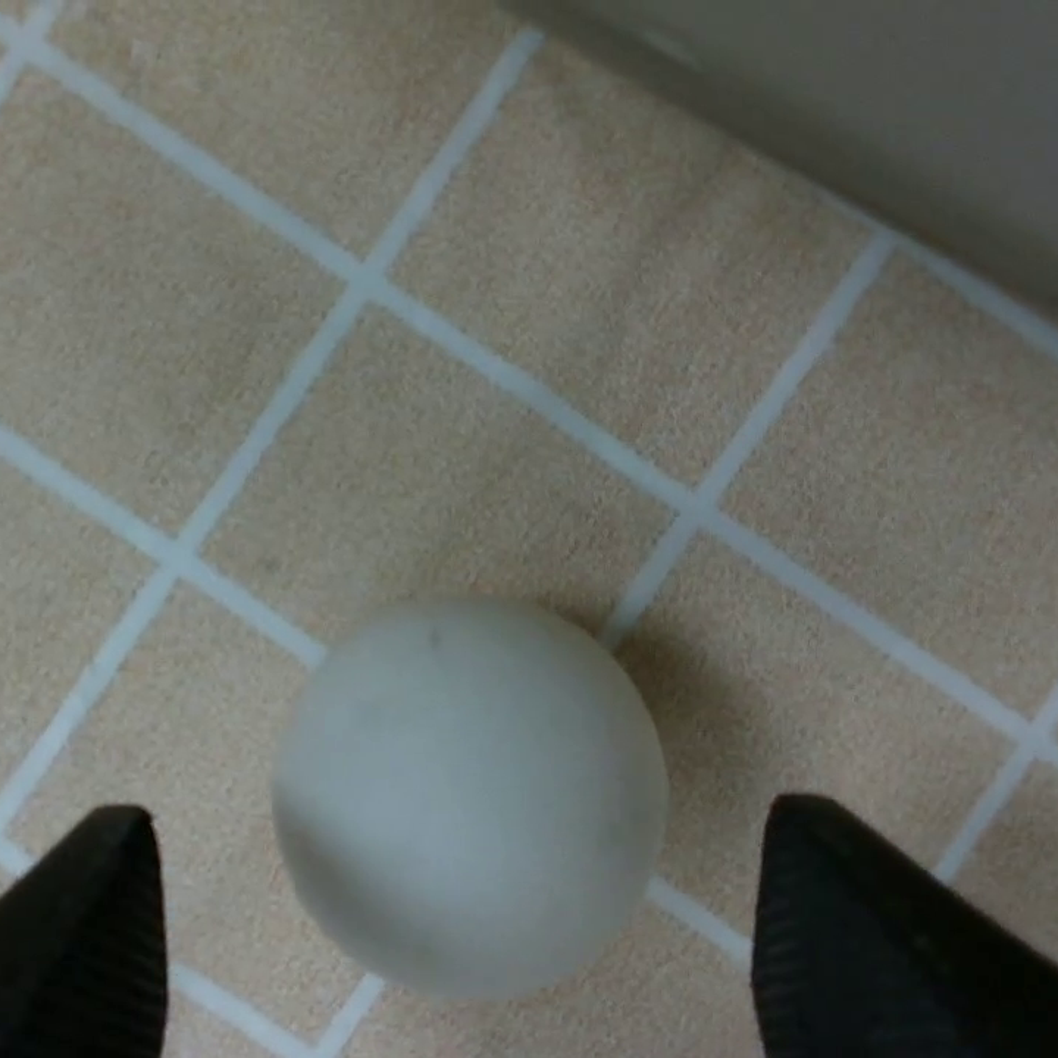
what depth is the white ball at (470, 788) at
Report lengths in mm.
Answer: ~122mm.
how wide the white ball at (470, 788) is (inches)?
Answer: ~1.5in.
